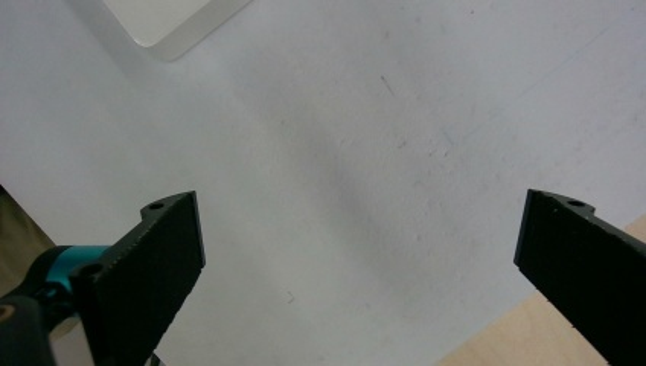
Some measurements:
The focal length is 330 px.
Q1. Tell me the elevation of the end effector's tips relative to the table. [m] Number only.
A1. 0.108

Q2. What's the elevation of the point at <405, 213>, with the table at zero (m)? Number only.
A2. 0.000

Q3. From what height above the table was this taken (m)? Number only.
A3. 0.218

